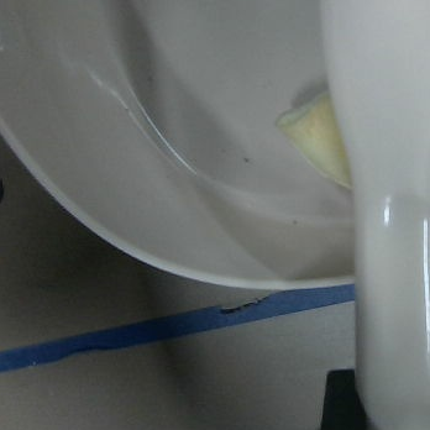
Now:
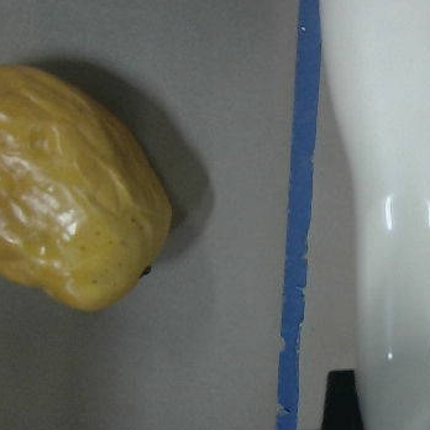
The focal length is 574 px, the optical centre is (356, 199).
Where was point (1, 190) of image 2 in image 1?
out of view
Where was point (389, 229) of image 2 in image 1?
moved
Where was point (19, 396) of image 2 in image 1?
out of view
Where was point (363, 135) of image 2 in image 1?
moved
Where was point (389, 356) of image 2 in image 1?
moved
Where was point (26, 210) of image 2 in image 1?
out of view
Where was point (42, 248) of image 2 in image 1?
out of view
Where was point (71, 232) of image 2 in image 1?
out of view
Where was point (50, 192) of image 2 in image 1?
out of view
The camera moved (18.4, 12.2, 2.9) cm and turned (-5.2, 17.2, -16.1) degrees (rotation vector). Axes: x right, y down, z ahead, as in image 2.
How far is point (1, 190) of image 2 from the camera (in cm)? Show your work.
Match in image 1: out of view, so can't triangulate
Estimated depth ≈ 18.0 cm
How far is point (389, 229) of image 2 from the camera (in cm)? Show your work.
Match in image 1: it moved, so can't triangulate
Estimated depth ≈ 14.1 cm
